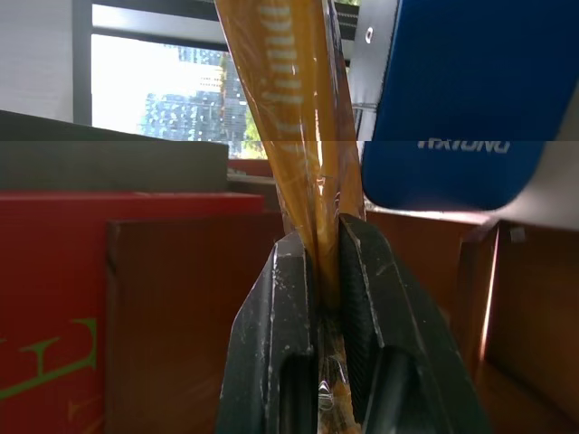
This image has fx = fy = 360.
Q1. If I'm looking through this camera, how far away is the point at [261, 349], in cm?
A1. 6.0 cm

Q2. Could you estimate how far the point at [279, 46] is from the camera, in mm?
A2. 83 mm

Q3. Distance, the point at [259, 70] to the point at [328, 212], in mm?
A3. 37 mm

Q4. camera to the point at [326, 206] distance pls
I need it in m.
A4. 0.082 m

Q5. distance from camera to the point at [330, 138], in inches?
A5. 3.3 in

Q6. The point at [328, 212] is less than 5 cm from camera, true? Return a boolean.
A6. false

